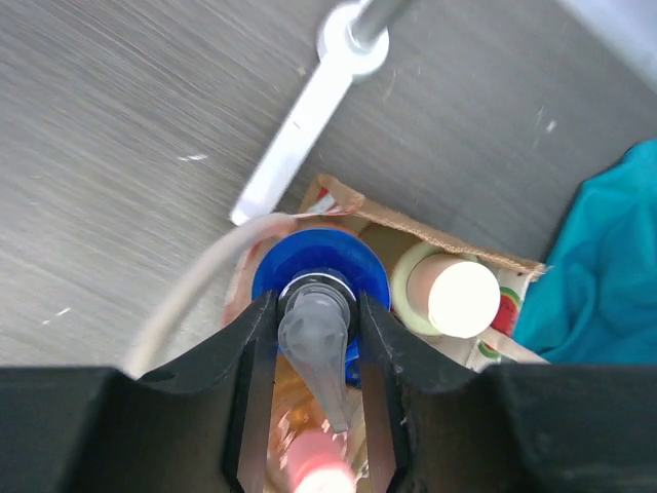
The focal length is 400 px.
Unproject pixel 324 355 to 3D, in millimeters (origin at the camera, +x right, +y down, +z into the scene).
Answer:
(1, 31, 121)

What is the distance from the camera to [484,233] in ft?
1.357

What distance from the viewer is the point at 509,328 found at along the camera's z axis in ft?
0.848

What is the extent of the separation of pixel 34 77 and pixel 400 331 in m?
0.370

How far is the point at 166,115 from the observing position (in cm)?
34.3

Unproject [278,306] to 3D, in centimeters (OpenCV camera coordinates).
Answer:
(-1.5, 1.9, 13.6)

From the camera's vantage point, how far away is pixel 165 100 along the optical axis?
0.341 m

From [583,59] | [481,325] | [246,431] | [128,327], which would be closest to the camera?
[246,431]

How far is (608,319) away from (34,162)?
0.561 metres

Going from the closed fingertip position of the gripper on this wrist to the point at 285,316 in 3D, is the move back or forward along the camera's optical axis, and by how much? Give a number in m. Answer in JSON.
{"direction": "back", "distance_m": 0.026}

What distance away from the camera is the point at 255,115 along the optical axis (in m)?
0.357

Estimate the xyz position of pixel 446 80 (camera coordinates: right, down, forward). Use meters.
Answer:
(0.118, -0.164, 0.386)

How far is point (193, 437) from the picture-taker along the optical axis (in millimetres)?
55

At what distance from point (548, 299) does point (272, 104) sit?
338 millimetres

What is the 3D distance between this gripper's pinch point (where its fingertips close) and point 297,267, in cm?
1.6

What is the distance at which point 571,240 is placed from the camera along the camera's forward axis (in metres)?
0.411

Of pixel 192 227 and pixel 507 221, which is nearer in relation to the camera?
pixel 192 227

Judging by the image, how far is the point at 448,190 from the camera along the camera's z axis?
0.400 meters

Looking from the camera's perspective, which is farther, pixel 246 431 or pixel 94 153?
pixel 94 153

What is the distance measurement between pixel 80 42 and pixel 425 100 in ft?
0.992

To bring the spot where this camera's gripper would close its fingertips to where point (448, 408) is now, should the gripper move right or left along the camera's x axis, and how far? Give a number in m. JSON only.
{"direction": "right", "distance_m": 0.016}

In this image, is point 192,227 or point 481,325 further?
point 192,227

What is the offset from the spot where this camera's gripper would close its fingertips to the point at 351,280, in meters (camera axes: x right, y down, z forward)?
(0.013, -0.006, 0.007)

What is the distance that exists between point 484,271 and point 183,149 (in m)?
0.263

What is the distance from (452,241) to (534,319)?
0.240 m

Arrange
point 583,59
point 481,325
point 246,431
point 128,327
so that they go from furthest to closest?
point 583,59 > point 128,327 > point 481,325 > point 246,431

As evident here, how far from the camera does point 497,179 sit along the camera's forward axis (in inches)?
16.10
